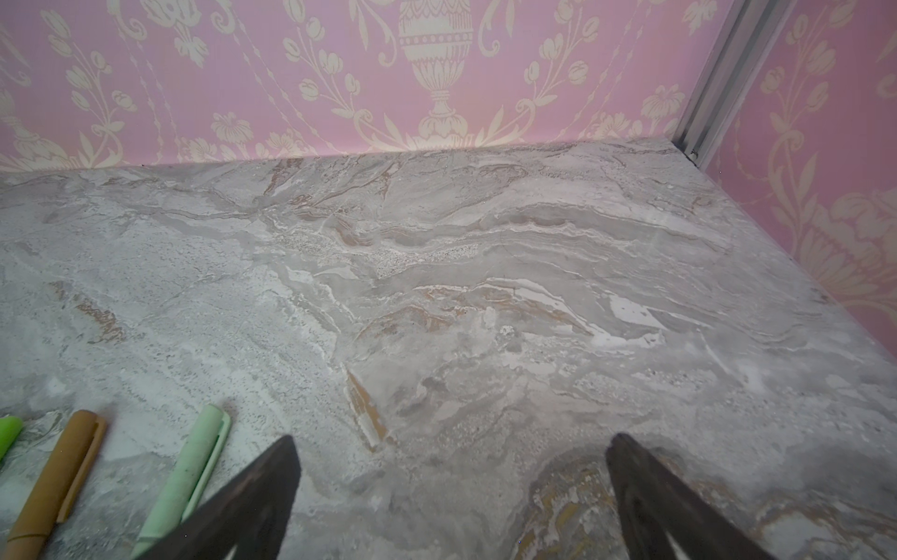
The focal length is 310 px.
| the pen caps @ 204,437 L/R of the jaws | left |
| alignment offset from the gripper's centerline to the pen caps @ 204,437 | left 0.13 m / down 0.06 m |
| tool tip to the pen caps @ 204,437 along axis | 0.05 m |
